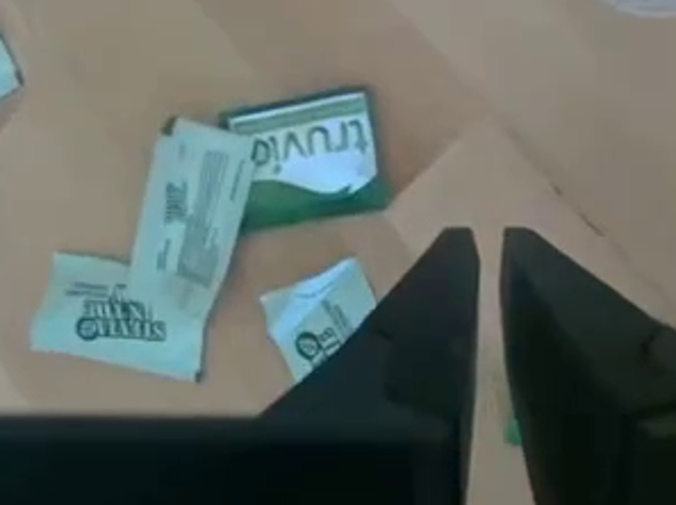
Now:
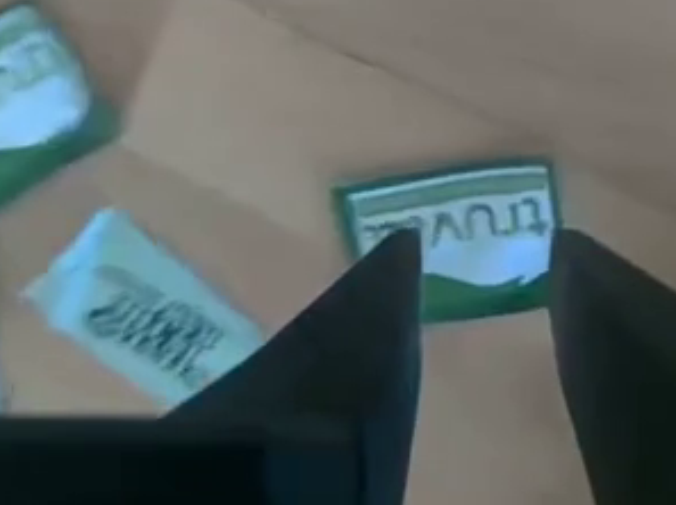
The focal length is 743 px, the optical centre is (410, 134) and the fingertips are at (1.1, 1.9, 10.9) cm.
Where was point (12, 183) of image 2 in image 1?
[290, 213]
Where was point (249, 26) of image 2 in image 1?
[516, 167]
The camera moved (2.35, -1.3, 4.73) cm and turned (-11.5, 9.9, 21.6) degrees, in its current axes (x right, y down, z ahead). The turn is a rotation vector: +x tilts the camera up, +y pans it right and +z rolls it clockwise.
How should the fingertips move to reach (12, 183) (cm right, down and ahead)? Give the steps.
In image 1: (290, 213)
Lens distortion: small
Corrected for the turn = (290, 213) rotated by (11.5, -9.9, -21.6) degrees = (168, 131)
Shift in x = 168 − 12 = 156 px
Pixels from centre = 168 − 410 = -242 px
Depth = (focal length × move right − pixels from centre × move ahead) ÷ shift = (743 × 2.35 − (-242) × 4.73) ÷ 156 = (1746.05 − (-1144.66)) ÷ 156 = 2890.71 ÷ 156 = 18.5 cm
Right of the camera = (x − centre x) × depth ÷ focal length = (12 − 410) × 18.5 ÷ 743 = -9.9 cm
Down from the camera = (y − centre y) × depth ÷ focal length = (183 − 134) × 18.5 ÷ 743 = 1.2 cm
Offset = (right, down, depth) − fingertips = (-9.9, 1.2, 18.5) − (1.1, 1.9, 10.9) = (-11.0, -0.7, 7.6) cm
Would the fingertips close on that exact spot? no
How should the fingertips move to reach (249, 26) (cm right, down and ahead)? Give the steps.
In image 1: (516, 167)
Lens distortion: small
Corrected for the turn = (516, 167) rotated by (11.5, -9.9, -21.6) degrees = (367, 3)
Shift in x = 367 − 249 = 118 px
Pixels from centre = 367 − 410 = -43 px
Depth = (focal length × move right − pixels from centre × move ahead) ÷ shift = (743 × 2.35 − (-43) × 4.73) ÷ 118 = (1746.05 − (-203.39)) ÷ 118 = 1949.44 ÷ 118 = 16.5 cm
Right of the camera = (x − centre x) × depth ÷ focal length = (249 − 410) × 16.5 ÷ 743 = -3.6 cm
Down from the camera = (y − centre y) × depth ÷ focal length = (26 − 134) × 16.5 ÷ 743 = -2.4 cm
Offset = (right, down, depth) − fingertips = (-3.6, -2.4, 16.5) − (1.1, 1.9, 10.9) = (-4.7, -4.3, 5.6) cm
Would the fingertips close on that exact spot? no
